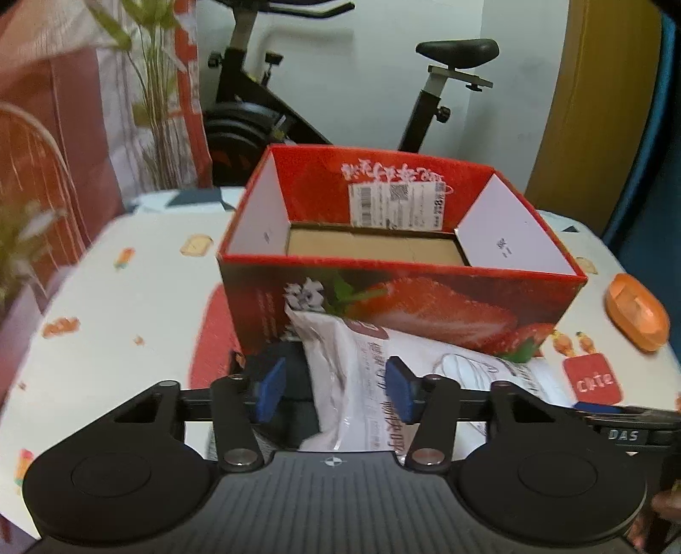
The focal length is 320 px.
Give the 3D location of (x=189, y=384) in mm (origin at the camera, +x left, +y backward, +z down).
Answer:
(135, -265, 89)

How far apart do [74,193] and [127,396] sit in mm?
316

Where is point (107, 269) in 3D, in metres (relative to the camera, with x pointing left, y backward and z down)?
(0.320, -0.366, -0.027)

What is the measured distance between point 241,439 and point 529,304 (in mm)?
247

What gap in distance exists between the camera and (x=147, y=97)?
458mm

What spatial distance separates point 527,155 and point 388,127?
1.877 feet

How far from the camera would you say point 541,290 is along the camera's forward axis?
219 mm

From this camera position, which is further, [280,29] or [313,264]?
[280,29]

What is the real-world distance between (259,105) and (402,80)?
0.543m

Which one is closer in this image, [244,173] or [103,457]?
[103,457]

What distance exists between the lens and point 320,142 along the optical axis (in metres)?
0.887

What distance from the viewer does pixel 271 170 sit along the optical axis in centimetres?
35.4

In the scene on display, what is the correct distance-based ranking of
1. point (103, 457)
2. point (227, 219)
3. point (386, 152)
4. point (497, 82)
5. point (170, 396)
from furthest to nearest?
point (497, 82) → point (227, 219) → point (386, 152) → point (170, 396) → point (103, 457)

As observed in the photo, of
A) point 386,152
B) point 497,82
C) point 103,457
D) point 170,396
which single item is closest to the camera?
point 103,457

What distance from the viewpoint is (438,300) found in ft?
0.738

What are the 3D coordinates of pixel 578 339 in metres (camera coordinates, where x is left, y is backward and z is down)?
(-0.318, -0.323, 0.068)

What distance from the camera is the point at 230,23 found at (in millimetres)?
766

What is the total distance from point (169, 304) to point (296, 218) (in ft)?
0.659

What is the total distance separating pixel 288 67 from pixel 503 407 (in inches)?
47.48

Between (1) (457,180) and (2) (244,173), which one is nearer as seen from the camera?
(1) (457,180)

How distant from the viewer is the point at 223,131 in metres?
0.826

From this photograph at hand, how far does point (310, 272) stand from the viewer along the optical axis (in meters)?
0.207

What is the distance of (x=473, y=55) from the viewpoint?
2.000ft
